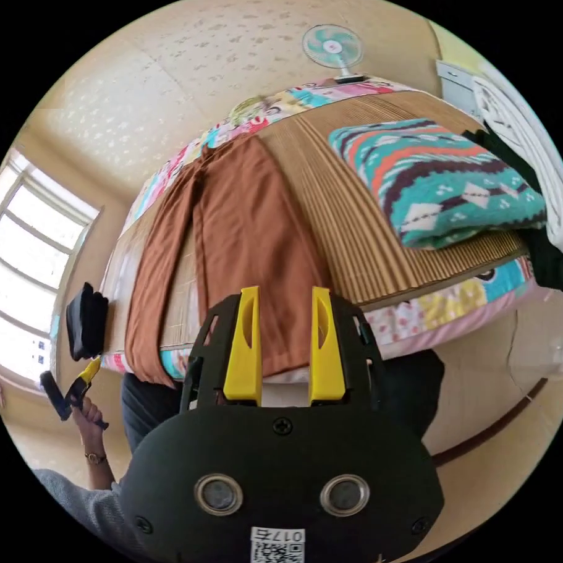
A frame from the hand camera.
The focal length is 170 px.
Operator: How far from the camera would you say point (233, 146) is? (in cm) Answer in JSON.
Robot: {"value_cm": 52.2}
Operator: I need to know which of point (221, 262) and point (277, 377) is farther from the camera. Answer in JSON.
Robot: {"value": "point (221, 262)"}
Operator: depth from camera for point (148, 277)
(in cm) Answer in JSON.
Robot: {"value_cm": 45.0}
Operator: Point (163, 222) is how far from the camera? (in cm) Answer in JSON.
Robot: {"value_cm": 52.8}
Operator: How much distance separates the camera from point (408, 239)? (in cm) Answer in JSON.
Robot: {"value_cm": 15.2}
